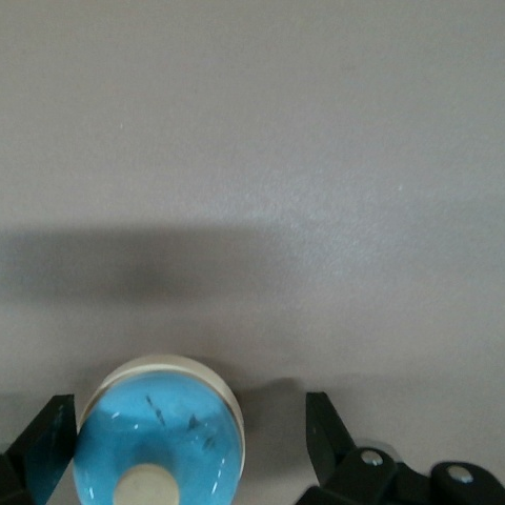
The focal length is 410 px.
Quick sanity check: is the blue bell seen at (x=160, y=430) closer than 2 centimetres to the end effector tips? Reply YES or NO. NO.
